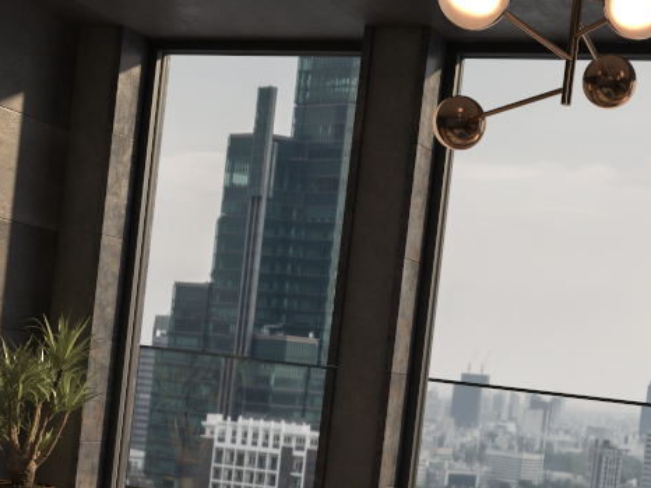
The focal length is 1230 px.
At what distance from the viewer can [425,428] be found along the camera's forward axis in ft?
21.6

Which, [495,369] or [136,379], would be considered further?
[136,379]

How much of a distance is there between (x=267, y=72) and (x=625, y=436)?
116 inches

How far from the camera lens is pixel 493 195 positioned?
660cm

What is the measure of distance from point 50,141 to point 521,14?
2887mm

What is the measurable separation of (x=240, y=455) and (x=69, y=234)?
1655mm

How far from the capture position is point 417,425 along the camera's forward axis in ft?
21.6

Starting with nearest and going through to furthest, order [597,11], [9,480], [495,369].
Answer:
[597,11]
[495,369]
[9,480]

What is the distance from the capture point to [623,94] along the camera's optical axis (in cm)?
435

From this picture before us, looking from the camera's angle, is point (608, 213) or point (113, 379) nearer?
point (608, 213)

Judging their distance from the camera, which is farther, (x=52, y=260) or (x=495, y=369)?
(x=52, y=260)

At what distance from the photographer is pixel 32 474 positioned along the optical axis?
6.72 metres

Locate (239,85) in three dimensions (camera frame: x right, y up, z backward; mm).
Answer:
(-485, 896, -7407)

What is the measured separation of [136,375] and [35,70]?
5.94 feet

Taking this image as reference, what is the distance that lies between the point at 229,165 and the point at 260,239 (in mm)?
486

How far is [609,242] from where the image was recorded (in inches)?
247

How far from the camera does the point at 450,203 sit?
264 inches

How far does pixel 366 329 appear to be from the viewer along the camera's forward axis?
6.53m

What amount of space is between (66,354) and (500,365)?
2.29 metres

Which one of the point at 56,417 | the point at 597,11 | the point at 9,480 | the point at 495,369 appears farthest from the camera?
the point at 56,417

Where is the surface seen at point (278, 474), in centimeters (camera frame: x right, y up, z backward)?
(-27, -130, -695)

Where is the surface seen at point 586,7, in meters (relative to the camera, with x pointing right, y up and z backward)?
(1.23, 1.10, -5.91)

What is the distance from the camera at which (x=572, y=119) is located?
646 centimetres
